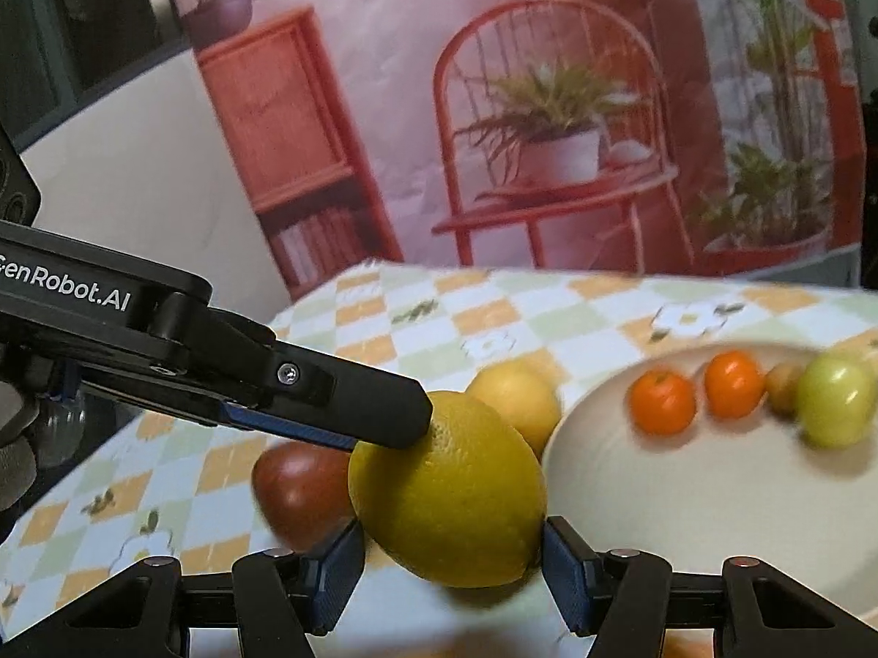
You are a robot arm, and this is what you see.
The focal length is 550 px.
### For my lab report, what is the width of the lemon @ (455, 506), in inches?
1.8 in

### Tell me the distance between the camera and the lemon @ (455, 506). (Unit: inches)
5.1 in

